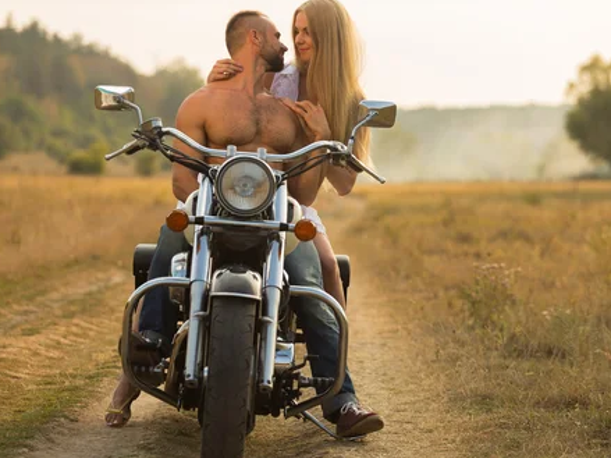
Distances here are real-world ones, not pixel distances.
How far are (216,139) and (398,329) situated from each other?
15.4ft

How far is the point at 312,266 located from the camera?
5.05 m

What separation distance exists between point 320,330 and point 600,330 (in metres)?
3.68

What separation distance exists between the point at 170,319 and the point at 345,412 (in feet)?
3.26

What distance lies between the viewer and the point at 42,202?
21.5m

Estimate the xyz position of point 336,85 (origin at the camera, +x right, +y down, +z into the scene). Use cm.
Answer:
(15, -72, 541)

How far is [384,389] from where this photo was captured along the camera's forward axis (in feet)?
22.6

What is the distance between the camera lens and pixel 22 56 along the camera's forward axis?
5421 centimetres

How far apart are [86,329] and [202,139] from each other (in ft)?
15.1

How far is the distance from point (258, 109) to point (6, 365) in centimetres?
315

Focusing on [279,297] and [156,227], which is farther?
[156,227]

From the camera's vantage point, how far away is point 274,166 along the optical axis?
5069 millimetres

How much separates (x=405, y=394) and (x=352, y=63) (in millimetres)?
2265

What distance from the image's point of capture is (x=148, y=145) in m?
4.86

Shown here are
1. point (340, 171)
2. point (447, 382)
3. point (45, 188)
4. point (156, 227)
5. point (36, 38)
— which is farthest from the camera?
point (36, 38)

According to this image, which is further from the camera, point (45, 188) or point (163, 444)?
point (45, 188)

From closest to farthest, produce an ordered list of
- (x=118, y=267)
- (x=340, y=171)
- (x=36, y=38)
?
(x=340, y=171) → (x=118, y=267) → (x=36, y=38)

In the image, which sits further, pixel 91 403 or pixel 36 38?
pixel 36 38

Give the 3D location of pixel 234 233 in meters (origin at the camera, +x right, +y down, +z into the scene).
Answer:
(-0.30, 0.02, 4.54)

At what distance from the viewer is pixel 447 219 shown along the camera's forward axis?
991 inches

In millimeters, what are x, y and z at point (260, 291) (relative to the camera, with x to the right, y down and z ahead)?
(-185, 260, 4470)

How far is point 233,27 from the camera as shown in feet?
17.4

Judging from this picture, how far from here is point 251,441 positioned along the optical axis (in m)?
5.43
